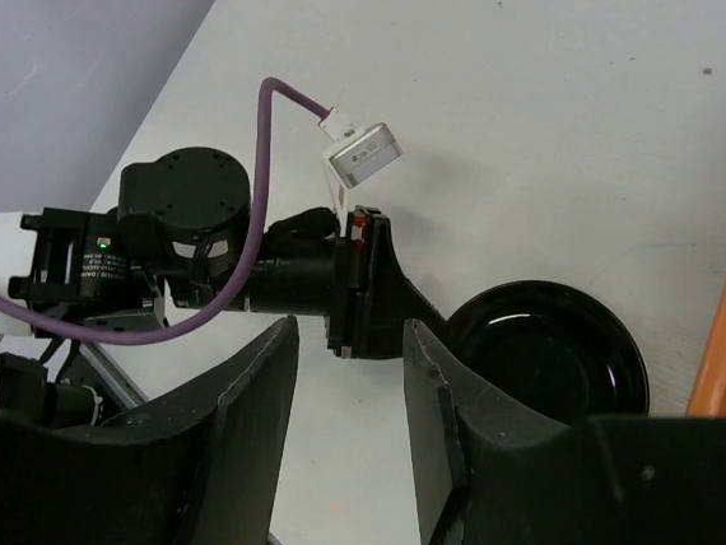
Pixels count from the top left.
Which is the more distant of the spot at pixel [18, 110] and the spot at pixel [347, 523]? the spot at pixel [18, 110]
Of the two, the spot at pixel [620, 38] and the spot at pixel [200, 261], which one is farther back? the spot at pixel [620, 38]
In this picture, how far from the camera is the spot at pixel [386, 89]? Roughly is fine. 523 millimetres
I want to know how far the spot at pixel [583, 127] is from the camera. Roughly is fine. 395 millimetres
